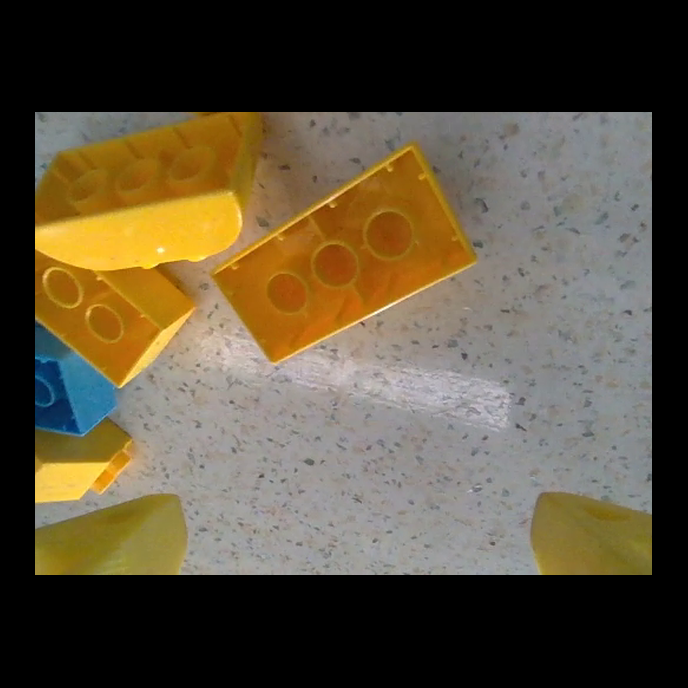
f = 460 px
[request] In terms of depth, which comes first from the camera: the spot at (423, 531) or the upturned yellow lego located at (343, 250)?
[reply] upturned yellow lego located at (343, 250)
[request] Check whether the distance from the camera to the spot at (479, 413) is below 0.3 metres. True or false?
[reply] true
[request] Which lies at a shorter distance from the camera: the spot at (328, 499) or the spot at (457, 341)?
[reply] spot at (457, 341)
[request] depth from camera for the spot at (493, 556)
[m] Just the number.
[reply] 0.178
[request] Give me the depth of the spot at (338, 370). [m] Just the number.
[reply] 0.157
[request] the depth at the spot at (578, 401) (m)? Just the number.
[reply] 0.143
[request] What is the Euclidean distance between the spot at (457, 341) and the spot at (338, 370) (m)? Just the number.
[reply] 0.041
